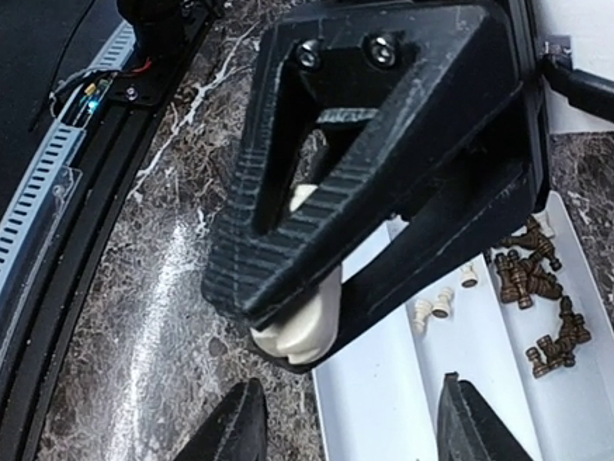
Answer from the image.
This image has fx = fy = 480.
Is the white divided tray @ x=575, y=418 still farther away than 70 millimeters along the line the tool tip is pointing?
yes
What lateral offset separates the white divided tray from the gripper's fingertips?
Roughly 194 millimeters right for the white divided tray.
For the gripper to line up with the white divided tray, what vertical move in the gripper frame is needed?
Offset is 265 millimeters down.
